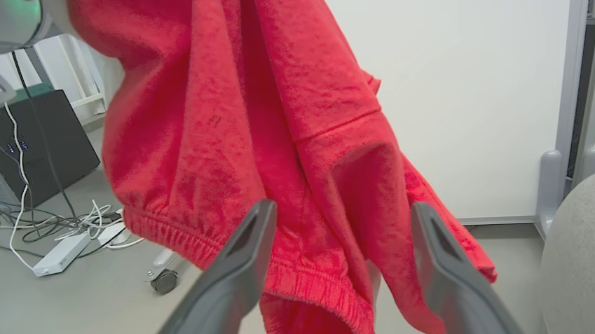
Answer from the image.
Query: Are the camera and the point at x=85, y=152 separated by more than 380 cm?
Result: no
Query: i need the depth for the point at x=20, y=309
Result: 101.9 cm
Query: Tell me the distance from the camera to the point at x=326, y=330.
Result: 16.0 cm
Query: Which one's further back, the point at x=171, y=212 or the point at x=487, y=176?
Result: the point at x=487, y=176
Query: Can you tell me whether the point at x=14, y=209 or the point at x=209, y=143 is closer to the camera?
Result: the point at x=209, y=143
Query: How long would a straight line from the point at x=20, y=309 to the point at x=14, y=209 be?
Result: 84.6 cm
